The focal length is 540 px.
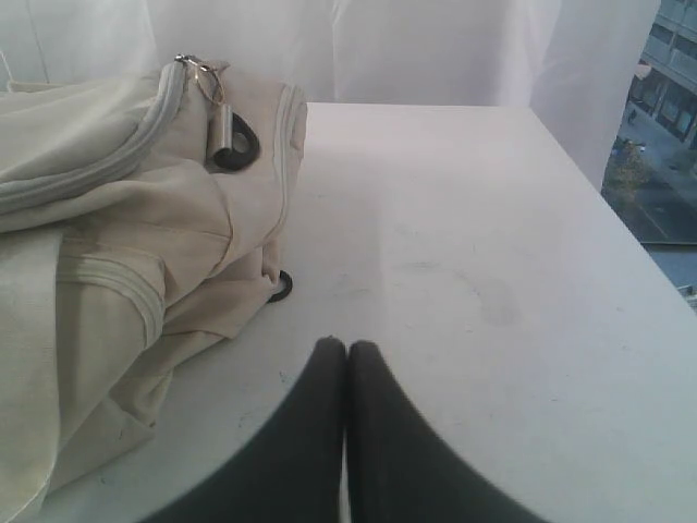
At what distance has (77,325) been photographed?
225 millimetres

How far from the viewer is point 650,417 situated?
1.021 ft

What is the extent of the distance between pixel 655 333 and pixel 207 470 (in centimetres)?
29.9

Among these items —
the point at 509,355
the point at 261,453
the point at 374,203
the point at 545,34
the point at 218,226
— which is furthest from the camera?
the point at 545,34

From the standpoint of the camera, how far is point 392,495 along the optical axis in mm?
64

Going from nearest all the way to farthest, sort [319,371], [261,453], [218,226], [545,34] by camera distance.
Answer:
1. [261,453]
2. [319,371]
3. [218,226]
4. [545,34]

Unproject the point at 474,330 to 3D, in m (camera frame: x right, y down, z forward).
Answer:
(0.087, 0.063, 0.366)

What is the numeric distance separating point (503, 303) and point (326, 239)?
15.2cm

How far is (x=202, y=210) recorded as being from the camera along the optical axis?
259mm

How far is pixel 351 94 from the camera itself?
0.78 metres

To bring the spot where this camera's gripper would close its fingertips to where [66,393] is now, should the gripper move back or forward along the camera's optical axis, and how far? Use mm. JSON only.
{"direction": "forward", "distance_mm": 111}

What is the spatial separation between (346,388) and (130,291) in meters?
0.16

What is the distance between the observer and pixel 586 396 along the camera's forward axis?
323 millimetres

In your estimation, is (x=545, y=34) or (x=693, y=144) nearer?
(x=545, y=34)

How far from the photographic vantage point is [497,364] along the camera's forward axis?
342mm

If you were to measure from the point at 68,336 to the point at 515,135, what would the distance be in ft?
1.77

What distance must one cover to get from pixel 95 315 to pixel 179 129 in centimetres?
12.2

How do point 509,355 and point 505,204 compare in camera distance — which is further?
point 505,204

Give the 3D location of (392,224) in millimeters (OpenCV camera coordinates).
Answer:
(40, -12, 471)

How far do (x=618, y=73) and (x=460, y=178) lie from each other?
34.5 centimetres

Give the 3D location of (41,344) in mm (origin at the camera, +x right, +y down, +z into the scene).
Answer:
(-125, 44, 222)

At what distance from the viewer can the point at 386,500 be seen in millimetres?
63

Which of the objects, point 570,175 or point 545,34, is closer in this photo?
point 570,175

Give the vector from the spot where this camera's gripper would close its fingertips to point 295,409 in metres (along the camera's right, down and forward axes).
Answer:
(-0.008, -0.005, -0.034)

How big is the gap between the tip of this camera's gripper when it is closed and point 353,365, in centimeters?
1.9

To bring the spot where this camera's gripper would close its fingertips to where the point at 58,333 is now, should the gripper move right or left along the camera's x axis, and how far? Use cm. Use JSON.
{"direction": "left", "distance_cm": 11.9}

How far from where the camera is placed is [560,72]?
28.58 inches
